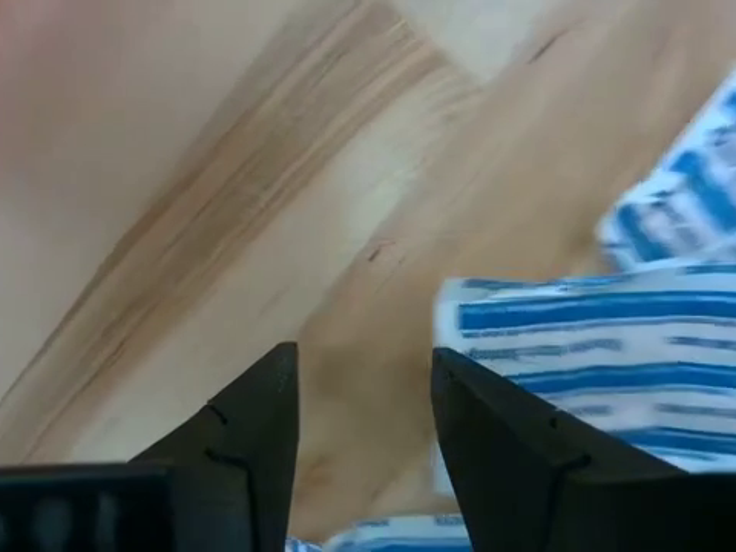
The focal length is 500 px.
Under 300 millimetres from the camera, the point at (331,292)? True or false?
true
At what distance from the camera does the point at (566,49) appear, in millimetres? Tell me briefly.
The point at (566,49) is at a depth of 114 millimetres.
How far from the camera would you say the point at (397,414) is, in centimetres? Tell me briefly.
The distance from the camera to the point at (397,414) is 12 centimetres.
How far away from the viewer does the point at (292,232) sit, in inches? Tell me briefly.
Seen from the camera, the point at (292,232) lies at a depth of 4 inches.
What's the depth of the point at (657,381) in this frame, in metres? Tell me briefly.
The distance from the camera to the point at (657,381) is 0.12 metres.
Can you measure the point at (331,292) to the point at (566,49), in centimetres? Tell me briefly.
The Euclidean distance from the point at (331,292) to the point at (566,49) measures 8 centimetres.
